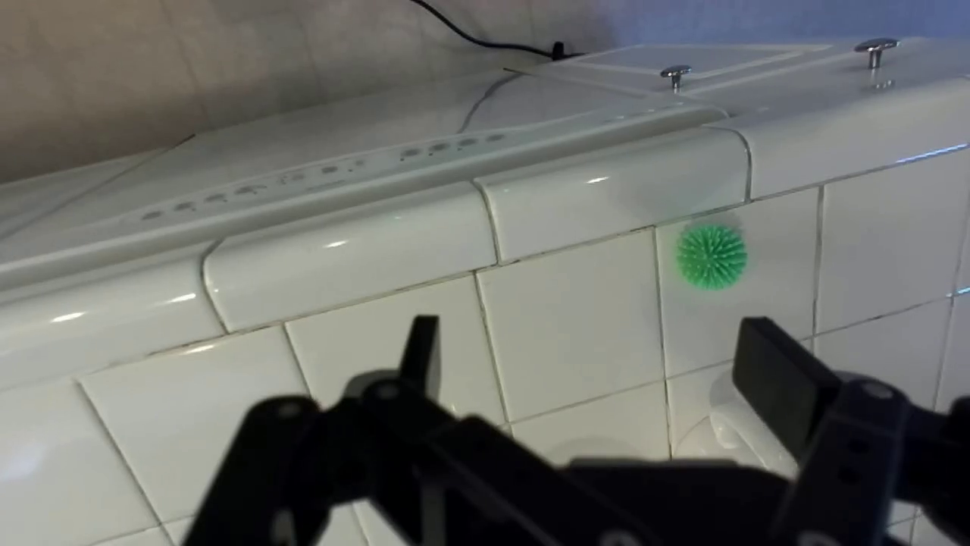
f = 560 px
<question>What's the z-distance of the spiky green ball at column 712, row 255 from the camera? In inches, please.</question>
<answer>12.4 in</answer>
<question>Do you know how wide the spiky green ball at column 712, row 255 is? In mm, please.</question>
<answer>38 mm</answer>
